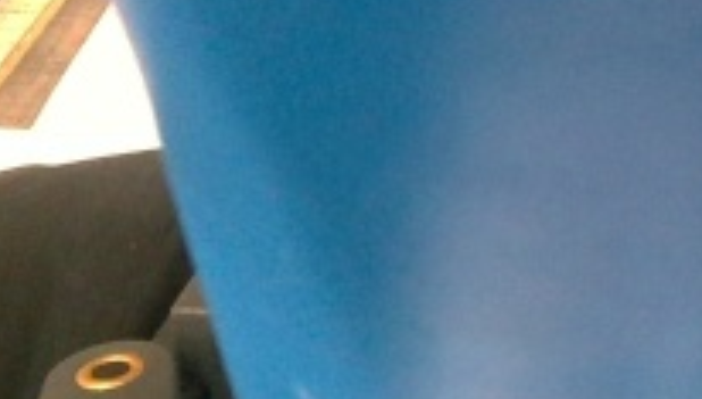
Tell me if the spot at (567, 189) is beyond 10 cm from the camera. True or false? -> False.
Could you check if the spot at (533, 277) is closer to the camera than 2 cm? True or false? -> False.
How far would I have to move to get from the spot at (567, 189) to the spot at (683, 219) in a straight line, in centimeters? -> ~0.8 cm.
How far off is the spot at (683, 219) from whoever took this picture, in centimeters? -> ~4.4 cm.
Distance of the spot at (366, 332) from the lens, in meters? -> ~0.055 m.
